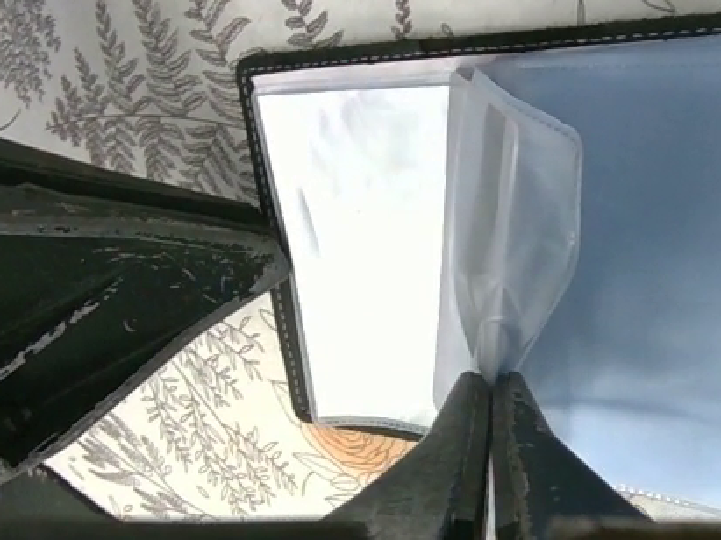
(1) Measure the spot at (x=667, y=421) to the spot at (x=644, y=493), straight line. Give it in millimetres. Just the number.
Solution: 20
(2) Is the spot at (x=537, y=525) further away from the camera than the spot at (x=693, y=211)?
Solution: no
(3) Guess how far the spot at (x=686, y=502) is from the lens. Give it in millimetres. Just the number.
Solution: 157
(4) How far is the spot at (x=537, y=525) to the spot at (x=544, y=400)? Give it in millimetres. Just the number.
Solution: 101
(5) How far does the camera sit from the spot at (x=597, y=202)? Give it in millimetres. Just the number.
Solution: 151
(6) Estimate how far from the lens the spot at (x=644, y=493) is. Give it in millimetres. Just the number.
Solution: 162
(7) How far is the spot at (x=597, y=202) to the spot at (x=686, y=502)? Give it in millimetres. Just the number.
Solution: 70
